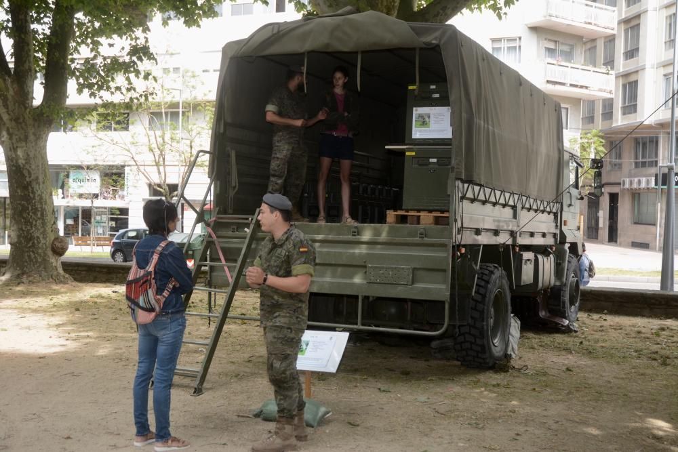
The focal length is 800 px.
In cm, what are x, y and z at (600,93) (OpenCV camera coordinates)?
(1342, -679, 4109)

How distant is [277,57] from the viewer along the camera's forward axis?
8898 millimetres

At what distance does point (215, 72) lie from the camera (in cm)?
3688

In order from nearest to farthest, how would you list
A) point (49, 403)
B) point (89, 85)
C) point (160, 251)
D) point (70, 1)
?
point (160, 251)
point (49, 403)
point (70, 1)
point (89, 85)

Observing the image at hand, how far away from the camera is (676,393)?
7.49 meters

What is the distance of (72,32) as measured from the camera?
16688mm

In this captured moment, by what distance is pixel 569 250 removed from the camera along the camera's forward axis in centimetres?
1298

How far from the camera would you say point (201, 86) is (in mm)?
35406

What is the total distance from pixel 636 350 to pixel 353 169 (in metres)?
4.29

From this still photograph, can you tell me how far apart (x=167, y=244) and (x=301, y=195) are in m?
4.58

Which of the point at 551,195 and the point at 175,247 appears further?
the point at 551,195

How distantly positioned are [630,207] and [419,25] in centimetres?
3887

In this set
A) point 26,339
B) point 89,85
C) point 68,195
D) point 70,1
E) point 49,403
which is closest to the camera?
point 49,403

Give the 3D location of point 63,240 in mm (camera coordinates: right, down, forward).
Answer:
(-5656, 292, 16422)

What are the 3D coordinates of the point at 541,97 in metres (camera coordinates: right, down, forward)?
(2.70, -1.72, 10.67)

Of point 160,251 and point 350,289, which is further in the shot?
point 350,289

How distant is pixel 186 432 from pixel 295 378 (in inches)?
40.5

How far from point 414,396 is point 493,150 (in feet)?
9.24

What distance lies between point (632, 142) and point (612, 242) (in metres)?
5.99

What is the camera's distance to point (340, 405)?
652 cm

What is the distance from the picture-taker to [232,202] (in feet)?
28.0

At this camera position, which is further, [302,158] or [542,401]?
[302,158]

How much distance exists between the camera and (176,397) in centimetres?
661
